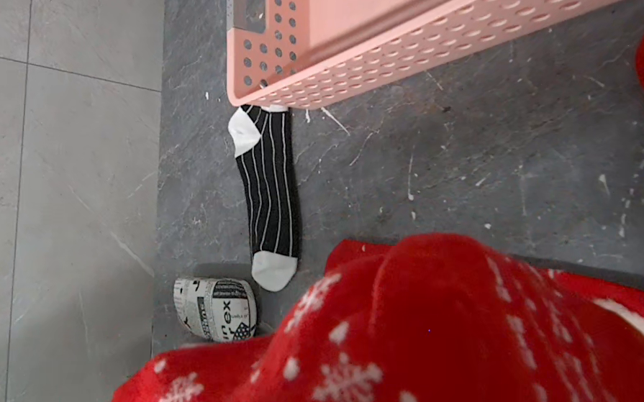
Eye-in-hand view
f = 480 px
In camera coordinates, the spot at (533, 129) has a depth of 11.6 in.
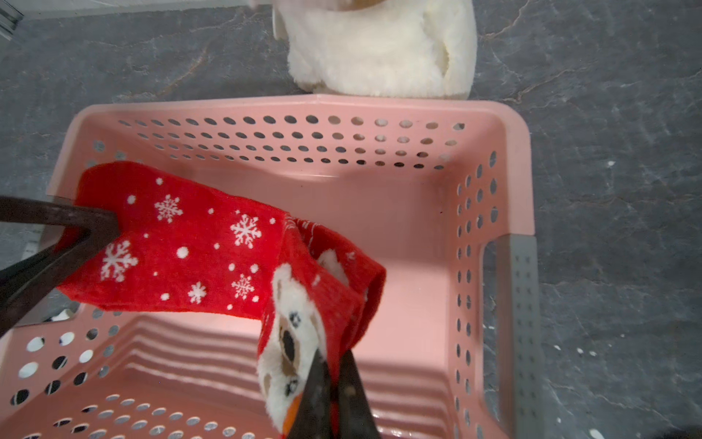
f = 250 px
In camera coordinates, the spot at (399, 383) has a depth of 6.9 in.
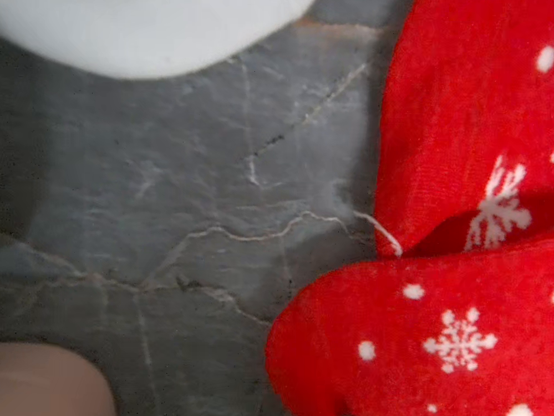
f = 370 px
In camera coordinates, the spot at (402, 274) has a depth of 3.1 in.
